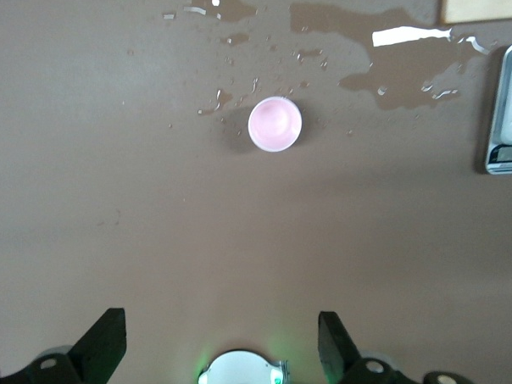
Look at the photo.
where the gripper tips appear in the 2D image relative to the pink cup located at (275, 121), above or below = below
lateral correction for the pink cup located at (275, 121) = right
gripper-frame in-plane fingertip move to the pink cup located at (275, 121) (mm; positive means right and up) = [60, 162]
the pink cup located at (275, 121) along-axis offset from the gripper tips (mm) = 365
